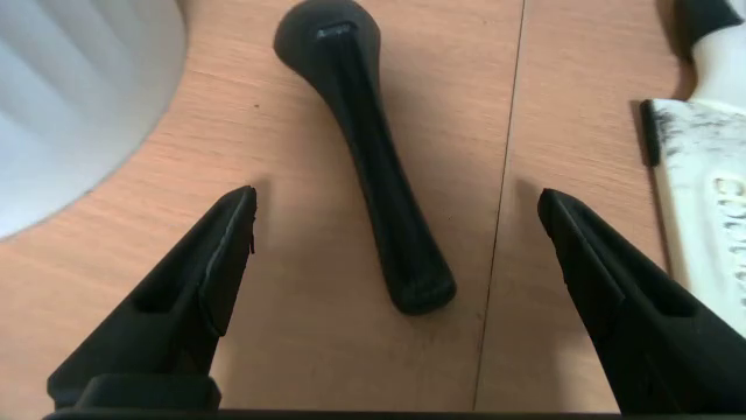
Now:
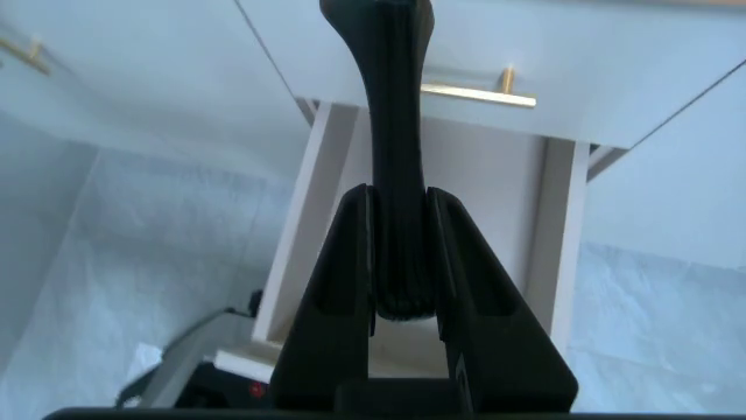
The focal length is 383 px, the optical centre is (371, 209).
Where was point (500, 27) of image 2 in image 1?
out of view
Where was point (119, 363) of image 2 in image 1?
out of view
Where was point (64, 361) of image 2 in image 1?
out of view
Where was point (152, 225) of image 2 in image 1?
out of view
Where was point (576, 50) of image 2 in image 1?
out of view
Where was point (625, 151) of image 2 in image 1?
out of view
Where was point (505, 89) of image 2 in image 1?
out of view
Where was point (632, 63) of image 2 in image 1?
out of view
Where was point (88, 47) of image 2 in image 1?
out of view
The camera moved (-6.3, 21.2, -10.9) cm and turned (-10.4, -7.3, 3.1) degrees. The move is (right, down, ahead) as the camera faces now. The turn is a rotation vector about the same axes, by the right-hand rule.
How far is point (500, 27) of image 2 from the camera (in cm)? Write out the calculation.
Same point in image 1: out of view, so can't triangulate
Depth by eye ≈ 28.5 cm
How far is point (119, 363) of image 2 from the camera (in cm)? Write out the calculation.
Same point in image 1: out of view, so can't triangulate
Depth by eye ≈ 103.3 cm
